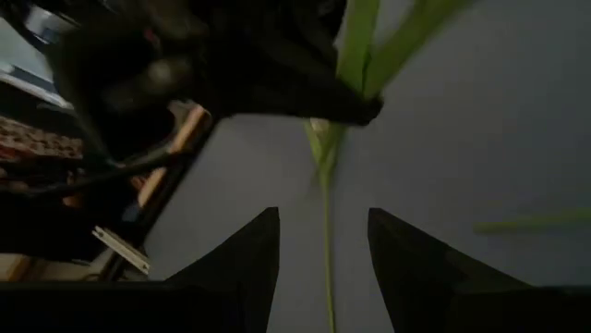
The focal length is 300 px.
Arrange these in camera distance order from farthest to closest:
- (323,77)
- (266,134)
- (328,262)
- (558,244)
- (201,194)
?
1. (201,194)
2. (266,134)
3. (328,262)
4. (558,244)
5. (323,77)

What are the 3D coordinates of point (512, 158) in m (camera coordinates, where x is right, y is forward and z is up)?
(0.189, 0.264, 0.009)

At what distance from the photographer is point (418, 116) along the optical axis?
0.344 metres

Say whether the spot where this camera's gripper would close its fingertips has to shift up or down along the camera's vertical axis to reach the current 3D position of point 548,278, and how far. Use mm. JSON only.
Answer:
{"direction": "down", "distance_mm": 62}

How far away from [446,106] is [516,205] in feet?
0.416

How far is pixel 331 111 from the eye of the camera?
144 millimetres

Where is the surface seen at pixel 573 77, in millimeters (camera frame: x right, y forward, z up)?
(237, 257, 78)

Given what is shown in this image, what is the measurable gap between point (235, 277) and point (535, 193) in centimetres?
27.6

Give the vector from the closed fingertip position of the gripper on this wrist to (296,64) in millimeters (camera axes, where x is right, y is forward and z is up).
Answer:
(-11, 28, 66)

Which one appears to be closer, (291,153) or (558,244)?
(558,244)

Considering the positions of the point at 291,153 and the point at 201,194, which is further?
the point at 201,194

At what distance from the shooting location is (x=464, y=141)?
29.8 cm

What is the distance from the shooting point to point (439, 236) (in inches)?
11.01

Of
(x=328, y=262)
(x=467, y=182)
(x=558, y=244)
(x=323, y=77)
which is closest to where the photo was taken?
(x=323, y=77)

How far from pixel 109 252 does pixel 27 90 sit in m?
5.438

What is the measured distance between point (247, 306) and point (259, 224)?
0.028 meters

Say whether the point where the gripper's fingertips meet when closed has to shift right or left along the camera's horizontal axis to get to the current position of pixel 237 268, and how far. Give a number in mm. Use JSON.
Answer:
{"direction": "left", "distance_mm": 23}

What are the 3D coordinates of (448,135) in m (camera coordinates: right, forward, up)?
(0.156, 0.312, 0.034)

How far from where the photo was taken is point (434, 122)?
32.8 cm

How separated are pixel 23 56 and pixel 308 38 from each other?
5.848 m

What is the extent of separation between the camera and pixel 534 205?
24.0 centimetres

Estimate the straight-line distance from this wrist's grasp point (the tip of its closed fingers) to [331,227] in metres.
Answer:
0.262

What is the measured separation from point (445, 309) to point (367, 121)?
0.096 meters

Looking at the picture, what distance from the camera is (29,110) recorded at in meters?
4.289

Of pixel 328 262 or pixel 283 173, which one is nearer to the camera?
pixel 328 262

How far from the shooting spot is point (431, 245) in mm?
76

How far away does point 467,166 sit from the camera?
0.287 metres
